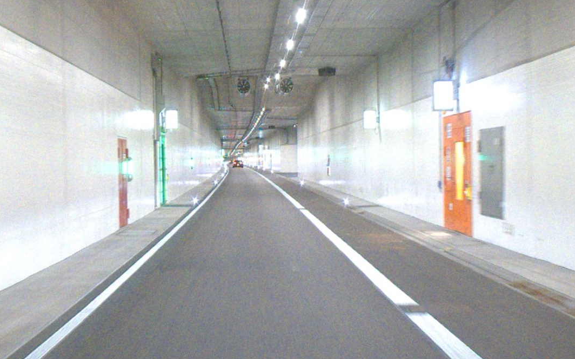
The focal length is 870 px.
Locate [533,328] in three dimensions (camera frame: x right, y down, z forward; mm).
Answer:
(2336, 1349, 8345)

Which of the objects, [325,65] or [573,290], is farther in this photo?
[325,65]

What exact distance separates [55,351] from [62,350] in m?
0.06

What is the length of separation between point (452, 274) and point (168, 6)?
1062cm

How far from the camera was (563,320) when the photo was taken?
29.0 feet

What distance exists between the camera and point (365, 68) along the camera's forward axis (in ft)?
110

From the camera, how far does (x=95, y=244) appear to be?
52.1 feet

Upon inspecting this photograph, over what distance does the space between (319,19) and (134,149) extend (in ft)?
18.3

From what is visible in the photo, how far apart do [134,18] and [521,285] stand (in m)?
13.2

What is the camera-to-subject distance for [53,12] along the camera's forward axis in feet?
43.1

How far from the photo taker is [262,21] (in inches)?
886

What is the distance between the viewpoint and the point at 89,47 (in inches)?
629

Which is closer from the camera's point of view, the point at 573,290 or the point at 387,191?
the point at 573,290

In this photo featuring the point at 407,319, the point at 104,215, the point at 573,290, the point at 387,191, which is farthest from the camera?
the point at 387,191

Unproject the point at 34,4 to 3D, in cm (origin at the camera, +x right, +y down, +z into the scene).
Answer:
(-347, -229, 1186)

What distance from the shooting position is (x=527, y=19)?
1417cm

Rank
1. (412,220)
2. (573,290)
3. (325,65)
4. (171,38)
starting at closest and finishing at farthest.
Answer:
(573,290) < (412,220) < (171,38) < (325,65)

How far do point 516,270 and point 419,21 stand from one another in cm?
1168

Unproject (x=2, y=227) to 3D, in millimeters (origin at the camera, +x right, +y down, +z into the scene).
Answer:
(-3347, 533, 10202)

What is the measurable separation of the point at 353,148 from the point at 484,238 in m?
20.8

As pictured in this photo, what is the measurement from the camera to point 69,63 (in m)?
14.2

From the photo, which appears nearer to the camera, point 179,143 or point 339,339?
point 339,339

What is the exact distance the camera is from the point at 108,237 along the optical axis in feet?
56.9
